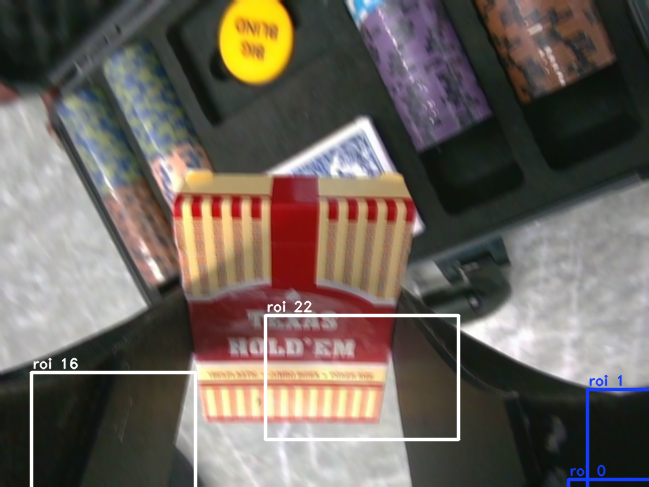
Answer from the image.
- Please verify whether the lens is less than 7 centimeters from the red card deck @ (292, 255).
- Nope.
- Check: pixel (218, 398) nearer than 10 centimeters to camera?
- Nope.
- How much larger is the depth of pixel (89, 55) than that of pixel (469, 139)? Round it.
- 4 centimeters.
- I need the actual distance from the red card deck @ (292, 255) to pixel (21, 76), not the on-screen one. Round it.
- 29 centimeters.
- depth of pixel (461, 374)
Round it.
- 8 centimeters.
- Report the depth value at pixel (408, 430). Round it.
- 12 centimeters.
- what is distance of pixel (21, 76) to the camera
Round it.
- 29 centimeters.
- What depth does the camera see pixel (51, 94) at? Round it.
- 30 centimeters.
